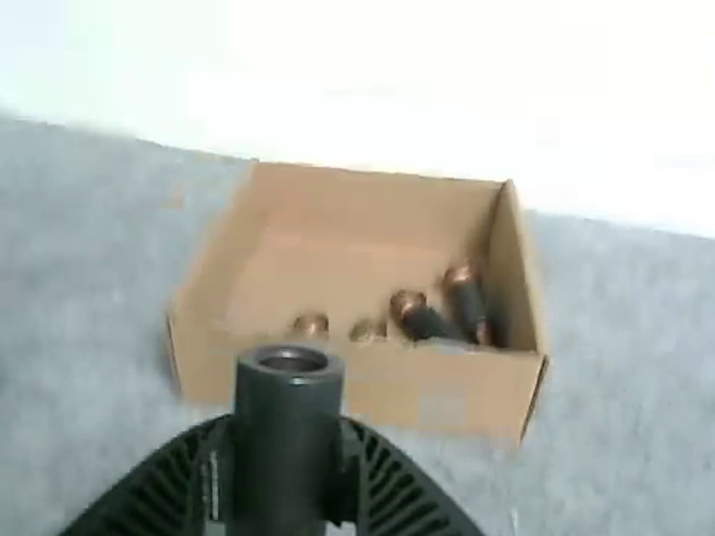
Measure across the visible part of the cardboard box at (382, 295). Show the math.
Real size: about 15.0 cm
Edges: (191, 273), (540, 314)
Size in pixels = sqrt((540 - 191)^2 + (314 - 273)^2) = 351 px
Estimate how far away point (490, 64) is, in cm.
41.7
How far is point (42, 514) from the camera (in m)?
0.251
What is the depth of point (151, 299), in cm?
36.3
